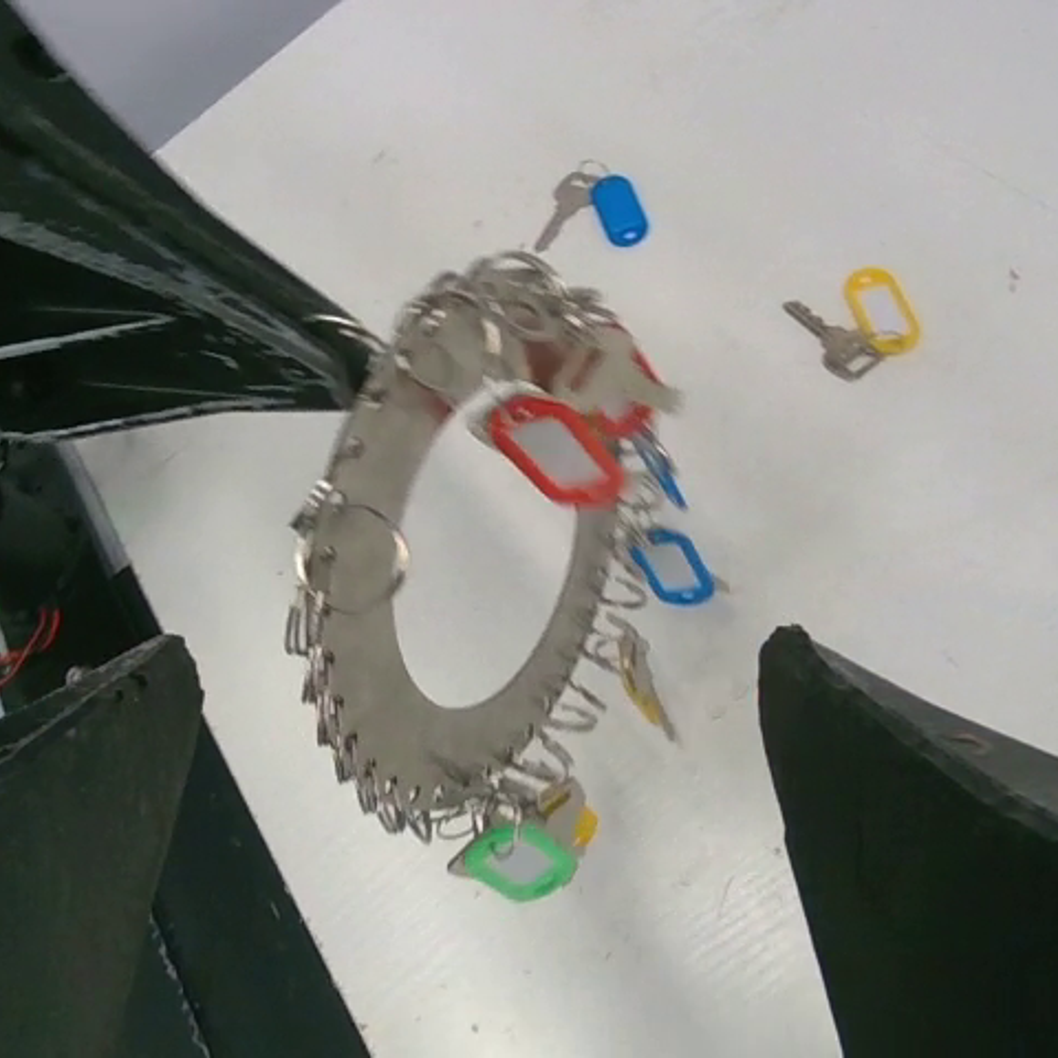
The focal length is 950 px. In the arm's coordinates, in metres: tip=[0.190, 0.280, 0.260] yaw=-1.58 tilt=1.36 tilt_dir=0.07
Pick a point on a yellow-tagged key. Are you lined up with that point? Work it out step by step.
Yellow-tagged key: at (876, 296)
Going straight down, the gripper lands at: (708, 858)
Offset right in the picture ≈ 0.100 m
Offset up in the picture ≈ 0.237 m
Picture right, in the arm's axes = (cos(yaw), sin(yaw)) = (cos(-1.58), sin(-1.58)) = (-0.009, -1.000)
Picture up, in the arm's axes = (-sin(yaw), cos(yaw)) = (1.000, -0.009)
Move = offset right × picture right + offset up × picture up = 0.100 × (-0.009, -1.000) + 0.237 × (1.000, -0.009) = (0.236, -0.102) m
Goal = tip + move = (0.190, 0.280) + (0.236, -0.102) = (0.426, 0.178) m
Distance to move = √(0.236² + (-0.102)²) = 0.257 m
Lined up (within 0.02 m)? 0.257 ≥ 0.02, so no
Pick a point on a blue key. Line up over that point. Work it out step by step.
Blue key: at (616, 197)
Going straight down, the gripper lands at: (708, 858)
Offset right in the picture ≈ -0.012 m
Offset up in the picture ≈ 0.333 m
Picture right, in the arm's axes = (cos(yaw), sin(yaw)) = (cos(-1.58), sin(-1.58)) = (-0.009, -1.000)
Picture up, in the arm's axes = (-sin(yaw), cos(yaw)) = (1.000, -0.009)
Move = offset right × picture right + offset up × picture up = -0.012 × (-0.009, -1.000) + 0.333 × (1.000, -0.009) = (0.333, 0.009) m
Goal = tip + move = (0.190, 0.280) + (0.333, 0.009) = (0.523, 0.289) m
Distance to move = √(0.333² + 0.009²) = 0.333 m
Lined up before the move (within 0.02 m)? 0.333 ≥ 0.02, so no
